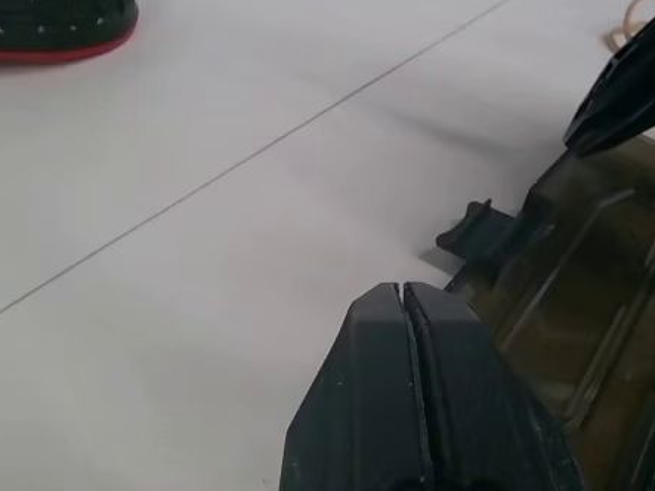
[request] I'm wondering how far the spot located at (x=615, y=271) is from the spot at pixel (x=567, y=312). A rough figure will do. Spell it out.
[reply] three centimetres
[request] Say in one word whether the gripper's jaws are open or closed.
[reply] Closed
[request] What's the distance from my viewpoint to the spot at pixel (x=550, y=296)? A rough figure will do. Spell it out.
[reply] twenty-one centimetres
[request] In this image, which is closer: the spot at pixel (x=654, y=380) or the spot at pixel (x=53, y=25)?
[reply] the spot at pixel (x=654, y=380)
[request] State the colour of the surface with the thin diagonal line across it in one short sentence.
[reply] The surface is white.
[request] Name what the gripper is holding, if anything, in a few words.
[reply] Nothing visible
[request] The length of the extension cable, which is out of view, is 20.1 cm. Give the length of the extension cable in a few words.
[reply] 20.1 cm
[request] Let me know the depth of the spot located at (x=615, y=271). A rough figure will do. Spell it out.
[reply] twenty-two centimetres
